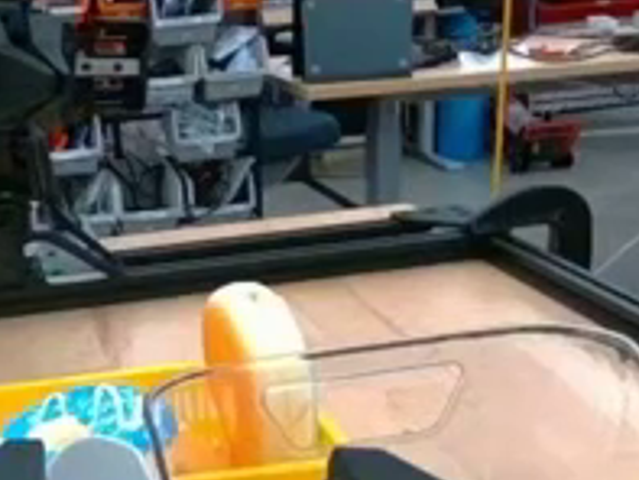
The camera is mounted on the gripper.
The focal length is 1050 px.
camera depth of point (137,293): 29.3 inches
point (588,47) depth value: 103.8 inches
point (355,403) depth estimate: 22.6 inches
far object point (403,85) vs point (1,436): point (403,85)
depth to point (238,157): 93.5 inches
depth to point (533,403): 22.8 inches
direct distance point (355,403)–point (137,293): 9.1 inches
